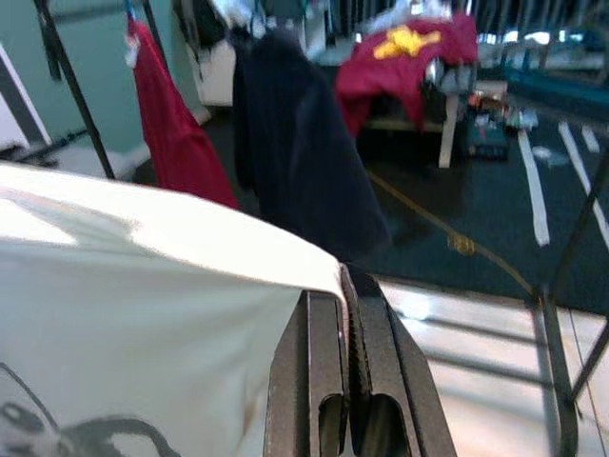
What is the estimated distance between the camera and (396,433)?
69 millimetres

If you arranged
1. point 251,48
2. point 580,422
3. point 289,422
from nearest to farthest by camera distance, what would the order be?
point 289,422
point 251,48
point 580,422

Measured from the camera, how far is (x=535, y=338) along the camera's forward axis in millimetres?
1013

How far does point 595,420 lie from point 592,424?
1.2 cm

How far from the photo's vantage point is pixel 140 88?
0.664 m

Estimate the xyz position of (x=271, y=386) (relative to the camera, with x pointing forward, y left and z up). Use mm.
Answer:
(72, 6, -29)

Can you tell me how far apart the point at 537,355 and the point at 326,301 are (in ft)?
3.647

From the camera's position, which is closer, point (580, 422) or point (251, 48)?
point (251, 48)

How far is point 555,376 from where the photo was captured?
89.9 centimetres

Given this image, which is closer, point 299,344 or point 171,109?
point 299,344

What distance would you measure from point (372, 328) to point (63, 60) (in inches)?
35.01

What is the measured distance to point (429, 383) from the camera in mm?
71

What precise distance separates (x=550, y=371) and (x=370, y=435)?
1.096 meters

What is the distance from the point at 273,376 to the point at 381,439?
0.022 m

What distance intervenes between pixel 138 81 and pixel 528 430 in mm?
1068

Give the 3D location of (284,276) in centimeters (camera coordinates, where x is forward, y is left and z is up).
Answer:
(9.2, 0.5, -1.2)

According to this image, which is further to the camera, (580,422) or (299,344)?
(580,422)

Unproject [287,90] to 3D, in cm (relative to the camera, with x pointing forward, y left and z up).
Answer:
(50.7, 2.1, 17.5)

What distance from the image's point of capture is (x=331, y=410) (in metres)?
0.068

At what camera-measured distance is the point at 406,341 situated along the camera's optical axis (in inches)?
3.06

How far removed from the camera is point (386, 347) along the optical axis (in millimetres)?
75

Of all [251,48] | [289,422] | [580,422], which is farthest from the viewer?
[580,422]

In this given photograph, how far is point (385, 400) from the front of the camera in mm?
67
